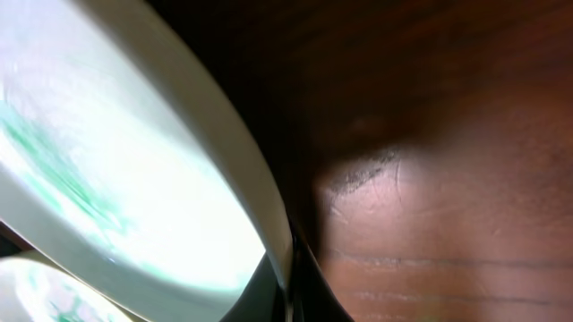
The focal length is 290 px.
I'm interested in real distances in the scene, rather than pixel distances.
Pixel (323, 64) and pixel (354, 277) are 9.9 centimetres apart.
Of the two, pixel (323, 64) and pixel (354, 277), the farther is pixel (354, 277).
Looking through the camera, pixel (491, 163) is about 8.7 centimetres away.
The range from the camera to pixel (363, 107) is 9.0 centimetres.
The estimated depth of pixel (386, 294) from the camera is 13.5 centimetres.
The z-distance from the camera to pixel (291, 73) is 9.1 centimetres.
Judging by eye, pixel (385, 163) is 9.8 centimetres from the camera.
